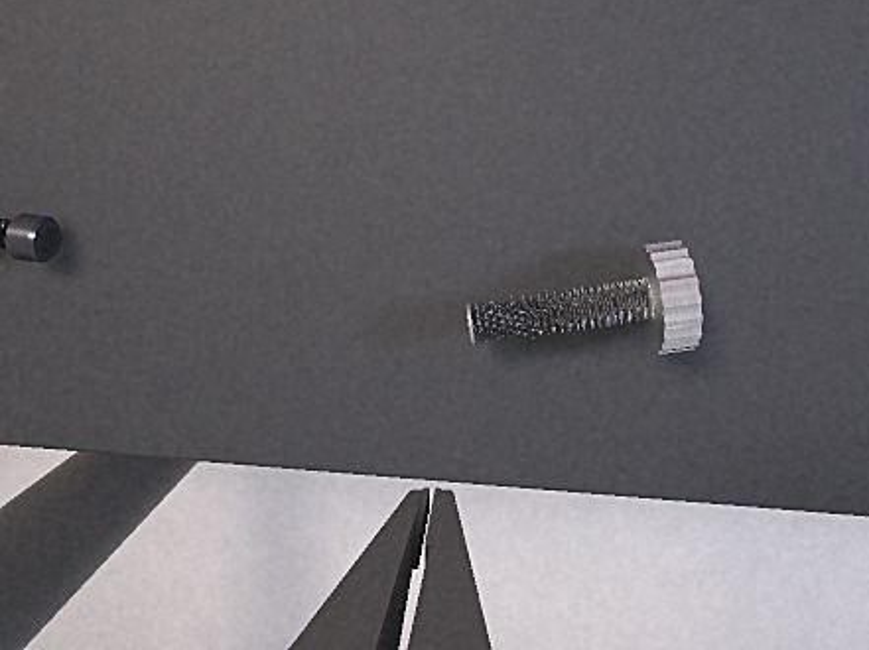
Getting the TCP in line with the bolt seen at column 645, row 298 takes 5.0 centimetres right and 2.9 centimetres up.
Centering the claw on the point at column 188, row 227 means moving it 7.2 centimetres left and 4.5 centimetres up.
The fingertips would draw level with the point at column 52, row 284 after a forward move of 6.3 centimetres.
The point at column 621, row 4 lies to the gripper's right.
Depth-wise, along the approach, the bolt seen at column 645, row 298 lies in front of the fingers by 4.5 centimetres.
Seen from the wrist camera, the point at column 52, row 284 is offset from the fingertips by 11.0 centimetres left.
